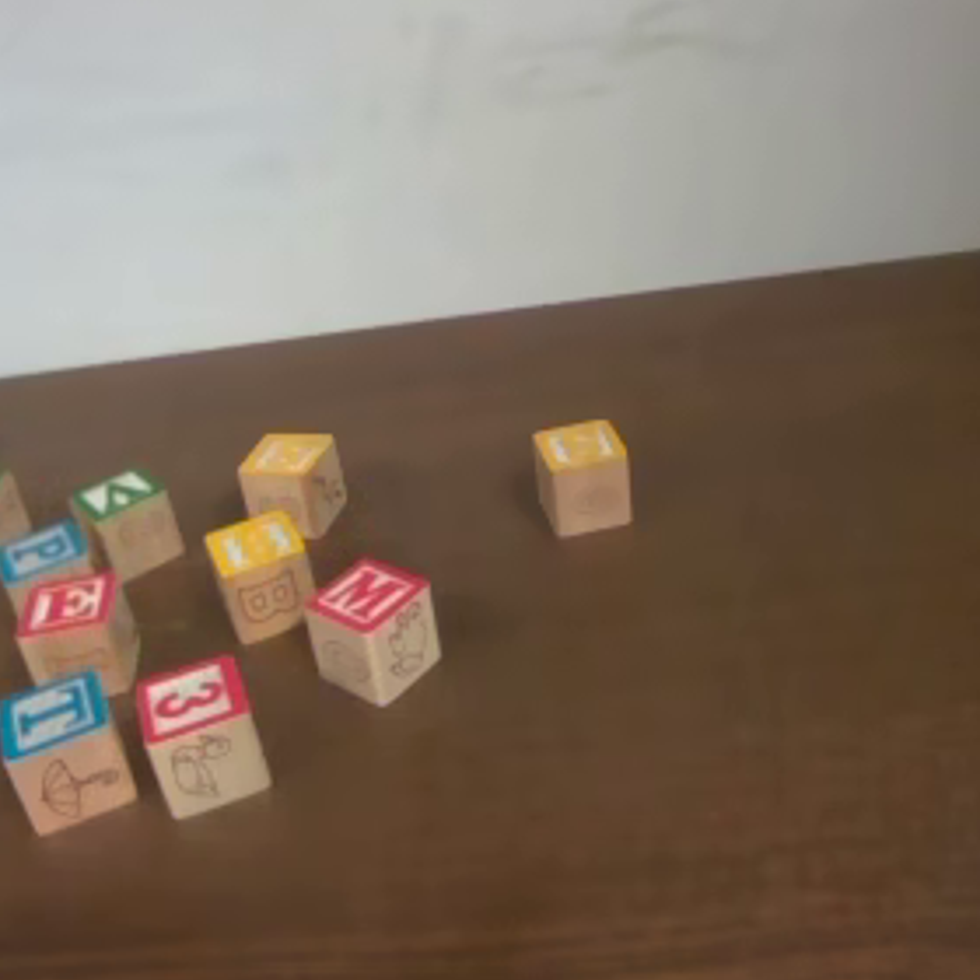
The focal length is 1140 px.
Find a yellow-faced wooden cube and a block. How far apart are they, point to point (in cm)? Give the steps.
Yellow-faced wooden cube: at (288, 474), depth ≈ 43.9 cm
Block: at (61, 754), depth ≈ 32.3 cm
Offset across the image ≈ 8.9 cm
Depth offset = 43.9 - 32.3 = 11.6 cm
Distance = √(offset across the image² + depth offset²) = √(8.9² + 11.6²) = 14.6 cm
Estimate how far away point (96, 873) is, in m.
0.316
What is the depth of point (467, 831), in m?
0.314
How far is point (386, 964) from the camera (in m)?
0.280
